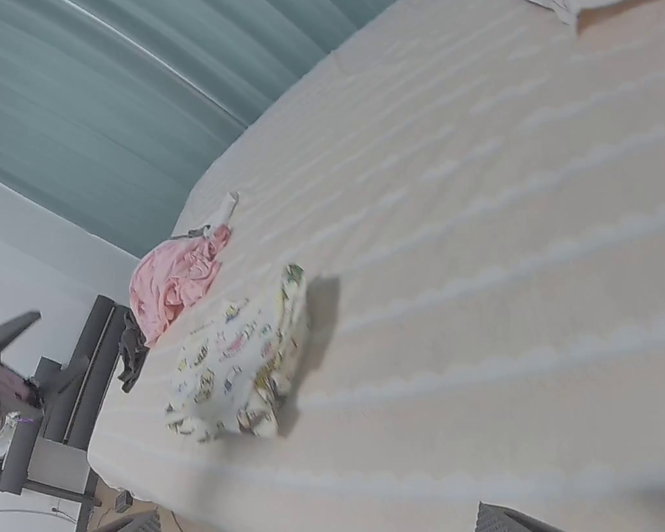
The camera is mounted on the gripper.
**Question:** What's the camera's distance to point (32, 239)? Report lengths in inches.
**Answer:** 80.8in

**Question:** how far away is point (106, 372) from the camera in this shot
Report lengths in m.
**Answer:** 2.136m

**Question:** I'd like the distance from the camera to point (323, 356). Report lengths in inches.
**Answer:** 13.3in

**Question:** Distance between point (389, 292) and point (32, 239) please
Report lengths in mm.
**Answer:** 2921mm

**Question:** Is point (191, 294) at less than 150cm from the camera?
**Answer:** Yes

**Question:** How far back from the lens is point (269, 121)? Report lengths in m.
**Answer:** 1.240m

